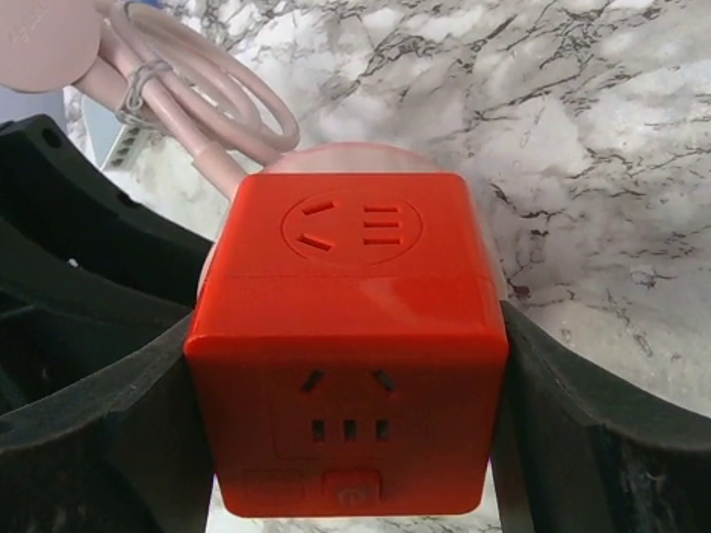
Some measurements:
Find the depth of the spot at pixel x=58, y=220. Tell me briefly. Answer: Depth: 208 millimetres.
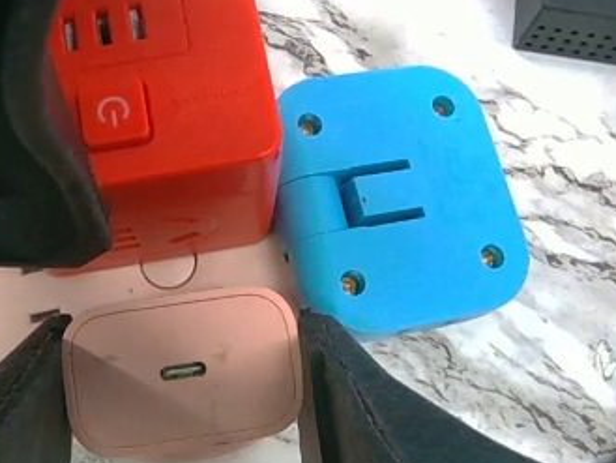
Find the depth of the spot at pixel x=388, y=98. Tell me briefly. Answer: Depth: 186 millimetres.
